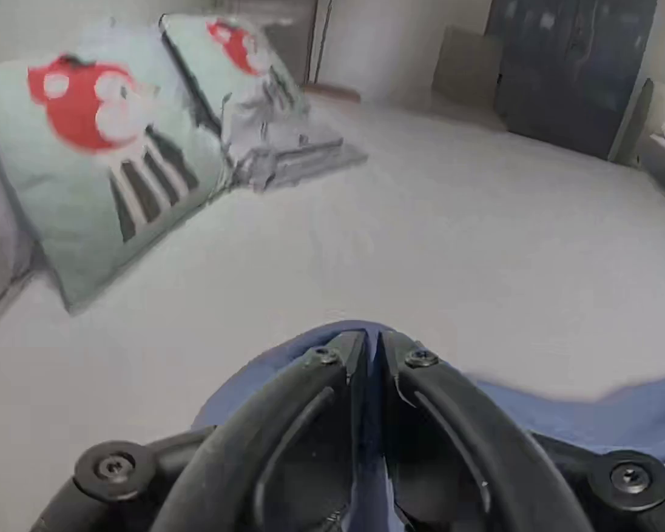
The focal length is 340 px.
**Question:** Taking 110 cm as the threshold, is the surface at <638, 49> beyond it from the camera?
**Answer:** yep

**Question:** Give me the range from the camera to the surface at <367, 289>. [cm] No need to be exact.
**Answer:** Close to 52 cm.

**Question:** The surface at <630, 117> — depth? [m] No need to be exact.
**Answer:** Depth: 2.03 m.

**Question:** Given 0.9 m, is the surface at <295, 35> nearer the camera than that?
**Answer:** nope

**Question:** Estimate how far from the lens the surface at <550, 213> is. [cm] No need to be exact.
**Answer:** I'd estimate 72 cm.

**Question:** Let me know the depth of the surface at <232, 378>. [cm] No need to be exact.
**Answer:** Roughly 40 cm from the viewpoint.

